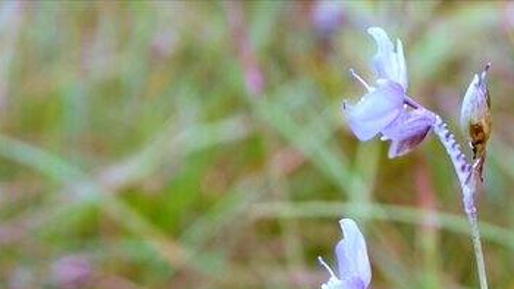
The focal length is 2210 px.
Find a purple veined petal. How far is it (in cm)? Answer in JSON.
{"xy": [353, 254], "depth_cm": 26.1}
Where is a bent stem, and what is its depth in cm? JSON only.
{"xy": [475, 235], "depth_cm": 25.7}
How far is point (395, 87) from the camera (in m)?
0.256
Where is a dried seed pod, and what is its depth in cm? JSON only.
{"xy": [478, 118], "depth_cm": 25.3}
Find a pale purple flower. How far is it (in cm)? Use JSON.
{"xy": [388, 101], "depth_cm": 25.5}
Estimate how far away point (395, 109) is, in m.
0.256
